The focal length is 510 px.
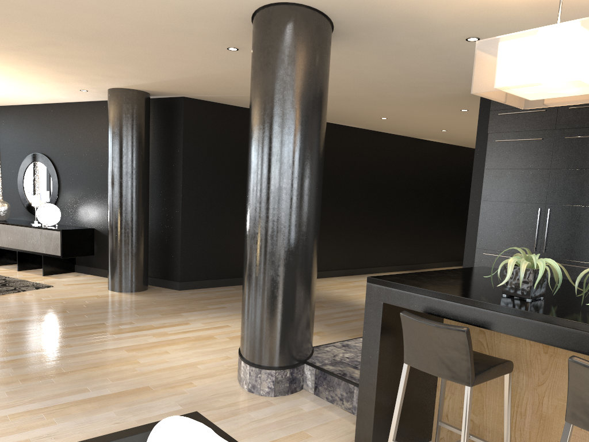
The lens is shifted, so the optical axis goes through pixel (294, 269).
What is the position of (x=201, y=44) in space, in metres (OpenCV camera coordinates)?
(-0.82, -1.97, 4.44)

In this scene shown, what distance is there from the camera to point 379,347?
2.74 meters

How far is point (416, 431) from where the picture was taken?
3.09 metres

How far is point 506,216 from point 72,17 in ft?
14.6

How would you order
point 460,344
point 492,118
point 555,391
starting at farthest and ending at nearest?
point 492,118, point 555,391, point 460,344

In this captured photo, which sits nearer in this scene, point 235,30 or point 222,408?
point 222,408

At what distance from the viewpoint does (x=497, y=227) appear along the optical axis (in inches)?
215

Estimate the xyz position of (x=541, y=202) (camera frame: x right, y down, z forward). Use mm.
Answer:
(2476, -669, 5089)

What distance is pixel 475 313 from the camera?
7.50 feet

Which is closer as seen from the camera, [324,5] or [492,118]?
[324,5]

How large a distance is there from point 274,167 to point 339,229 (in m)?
5.87

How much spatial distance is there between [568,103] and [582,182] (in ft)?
7.91

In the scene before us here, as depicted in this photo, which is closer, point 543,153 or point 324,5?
point 324,5

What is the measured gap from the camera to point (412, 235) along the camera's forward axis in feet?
35.1

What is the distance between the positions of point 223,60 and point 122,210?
283 centimetres

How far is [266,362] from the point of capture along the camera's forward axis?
3.73m

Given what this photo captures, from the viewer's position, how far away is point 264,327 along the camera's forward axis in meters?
3.70

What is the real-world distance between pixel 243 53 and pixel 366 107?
9.46 feet

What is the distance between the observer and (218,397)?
12.1 ft

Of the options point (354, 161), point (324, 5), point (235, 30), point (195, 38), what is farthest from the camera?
point (354, 161)

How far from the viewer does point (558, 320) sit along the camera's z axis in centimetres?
201

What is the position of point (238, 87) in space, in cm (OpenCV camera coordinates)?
(-68, -223, 623)

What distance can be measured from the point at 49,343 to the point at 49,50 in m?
2.82
